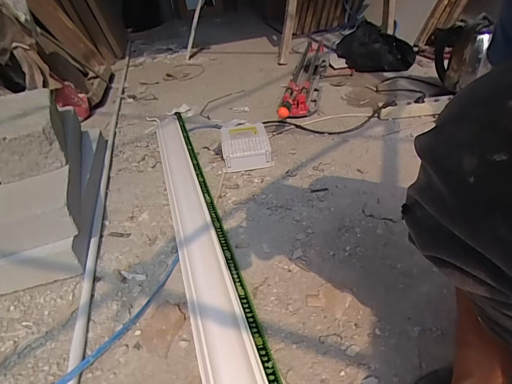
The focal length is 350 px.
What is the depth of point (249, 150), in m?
0.997
